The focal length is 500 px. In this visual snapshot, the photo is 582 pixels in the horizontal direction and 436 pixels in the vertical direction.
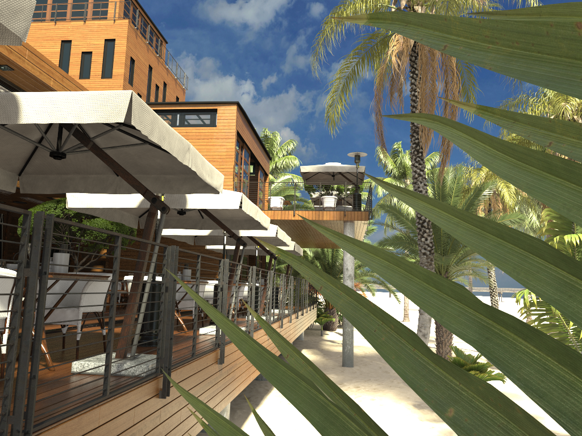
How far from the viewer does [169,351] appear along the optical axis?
12.6 ft

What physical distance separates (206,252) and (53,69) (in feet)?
37.3

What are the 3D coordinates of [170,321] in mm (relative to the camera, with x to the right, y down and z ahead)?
(-924, 867, 3872)

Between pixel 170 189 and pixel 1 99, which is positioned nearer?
pixel 1 99

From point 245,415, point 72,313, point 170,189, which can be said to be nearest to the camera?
point 72,313

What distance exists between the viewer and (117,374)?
3762 mm

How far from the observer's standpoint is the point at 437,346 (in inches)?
569

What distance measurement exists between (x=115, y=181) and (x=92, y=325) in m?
3.31

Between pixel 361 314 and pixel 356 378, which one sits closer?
pixel 361 314

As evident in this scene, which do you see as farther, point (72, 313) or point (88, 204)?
point (88, 204)

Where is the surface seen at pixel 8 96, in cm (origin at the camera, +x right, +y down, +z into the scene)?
(-180, -72, 322)

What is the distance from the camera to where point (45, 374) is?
3.72m

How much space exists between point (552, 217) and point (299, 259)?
7.54 meters

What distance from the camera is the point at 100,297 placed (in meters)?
4.87

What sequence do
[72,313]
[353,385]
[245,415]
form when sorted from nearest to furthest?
[72,313] → [245,415] → [353,385]

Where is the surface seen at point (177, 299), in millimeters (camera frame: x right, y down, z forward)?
(-1898, 1527, 8436)

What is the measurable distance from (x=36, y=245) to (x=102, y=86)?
2753cm

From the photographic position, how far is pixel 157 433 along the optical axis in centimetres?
376

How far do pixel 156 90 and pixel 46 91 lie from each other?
27.3 m

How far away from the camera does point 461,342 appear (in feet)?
89.3

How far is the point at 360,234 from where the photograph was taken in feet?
69.1

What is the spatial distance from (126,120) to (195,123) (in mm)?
14071

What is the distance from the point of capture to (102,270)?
56.6 ft
